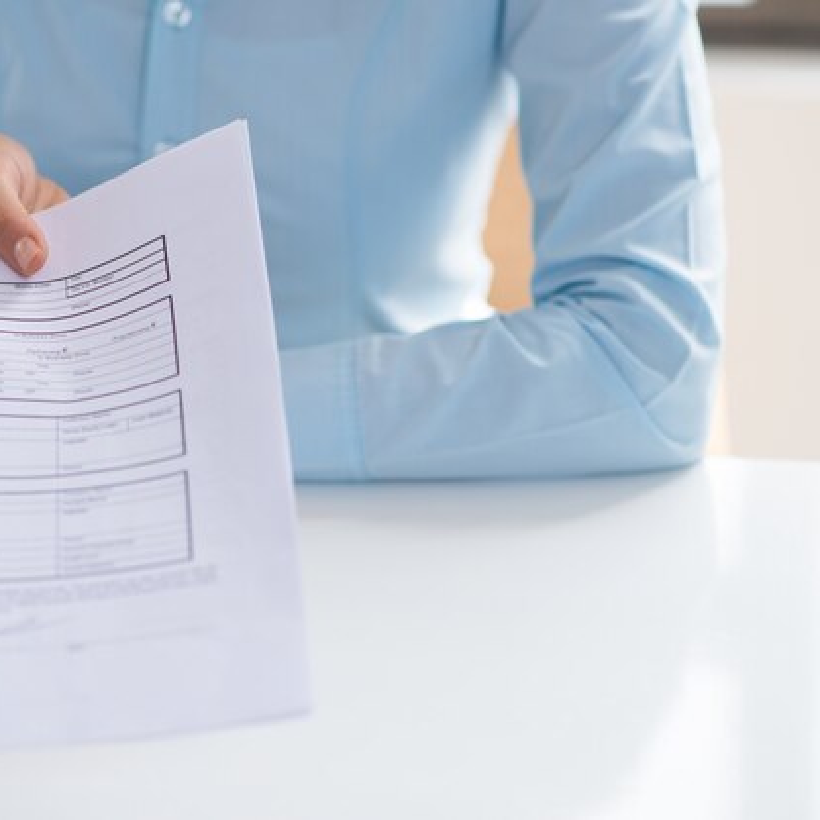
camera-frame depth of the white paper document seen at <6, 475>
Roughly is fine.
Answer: Roughly 92 centimeters.
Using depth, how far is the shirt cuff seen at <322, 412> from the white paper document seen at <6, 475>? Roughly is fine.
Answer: Somewhere around 34 centimeters.
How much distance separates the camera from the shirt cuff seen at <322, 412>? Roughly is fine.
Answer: It's about 122 centimeters away.
